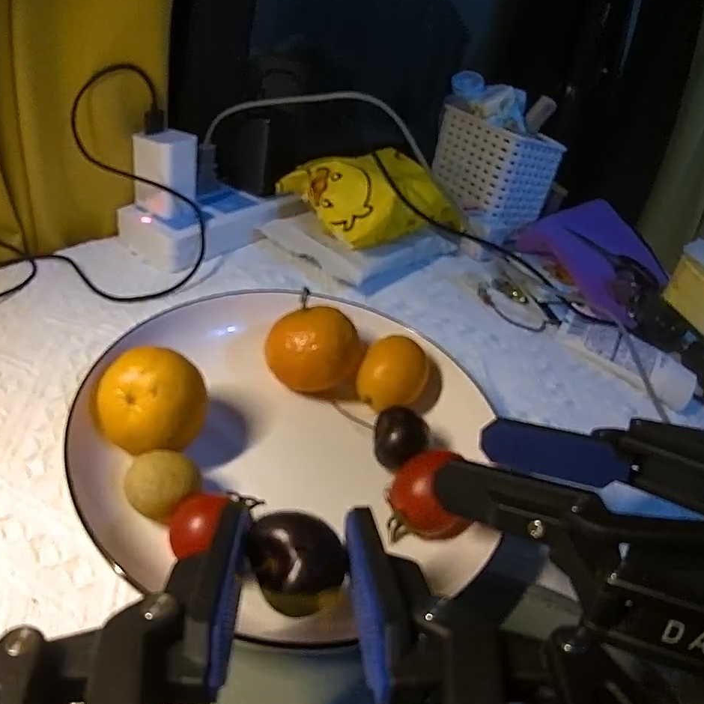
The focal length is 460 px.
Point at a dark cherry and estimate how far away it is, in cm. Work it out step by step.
Pixel: (296, 551)
Opposite edges: (296, 511), (296, 594)
Span in pixels = 594 - 511 = 83 px
Real span: about 2.1 cm
Distance from the camera = focal length * real span / span in pixels = 460 * 2.1 / 83 = 11.6 cm
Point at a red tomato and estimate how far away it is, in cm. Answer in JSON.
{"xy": [196, 523], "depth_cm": 13.6}
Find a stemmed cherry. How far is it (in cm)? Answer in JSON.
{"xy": [401, 437], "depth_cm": 17.7}
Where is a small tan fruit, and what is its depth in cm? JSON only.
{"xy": [162, 484], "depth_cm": 14.9}
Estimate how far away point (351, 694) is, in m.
0.131
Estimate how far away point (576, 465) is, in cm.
14.4
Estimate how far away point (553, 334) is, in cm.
30.2
